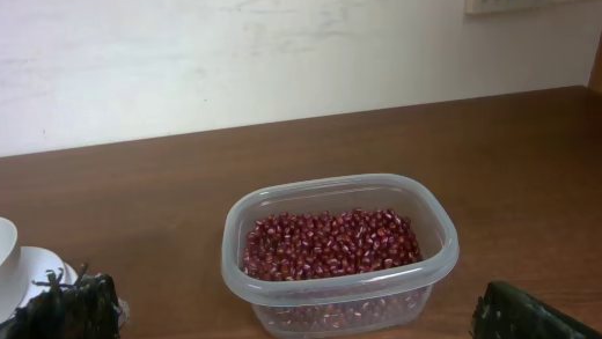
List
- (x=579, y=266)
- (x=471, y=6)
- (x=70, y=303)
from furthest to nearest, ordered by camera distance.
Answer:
1. (x=471, y=6)
2. (x=579, y=266)
3. (x=70, y=303)

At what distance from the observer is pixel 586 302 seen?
282mm

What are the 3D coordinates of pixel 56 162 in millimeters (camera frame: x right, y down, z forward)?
(-371, -11, 568)

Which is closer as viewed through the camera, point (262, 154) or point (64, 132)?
point (262, 154)

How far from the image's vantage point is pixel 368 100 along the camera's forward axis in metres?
0.624

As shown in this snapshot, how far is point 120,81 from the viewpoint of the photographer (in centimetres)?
56.8

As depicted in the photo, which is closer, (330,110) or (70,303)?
(70,303)

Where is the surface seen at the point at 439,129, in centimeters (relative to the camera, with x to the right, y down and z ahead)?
(20.5, -6.0, 55.4)

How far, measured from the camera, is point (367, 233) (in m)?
0.309

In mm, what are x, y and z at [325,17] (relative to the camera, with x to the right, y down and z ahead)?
(37, -226, 552)

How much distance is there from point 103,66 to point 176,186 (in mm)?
236

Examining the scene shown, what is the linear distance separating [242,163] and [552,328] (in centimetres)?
46.3

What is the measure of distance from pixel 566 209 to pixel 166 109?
1.796ft

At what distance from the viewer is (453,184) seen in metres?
0.431

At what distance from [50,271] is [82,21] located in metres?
0.387

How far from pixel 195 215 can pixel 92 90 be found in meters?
0.305

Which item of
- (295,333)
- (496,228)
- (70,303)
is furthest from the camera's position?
(496,228)

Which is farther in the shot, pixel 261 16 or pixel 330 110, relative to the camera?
pixel 330 110

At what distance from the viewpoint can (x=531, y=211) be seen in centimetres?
37.9

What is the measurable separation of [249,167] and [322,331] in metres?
0.281

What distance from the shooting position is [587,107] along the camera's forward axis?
0.577 metres

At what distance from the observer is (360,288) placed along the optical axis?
22.7cm

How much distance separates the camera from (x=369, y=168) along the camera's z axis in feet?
1.562
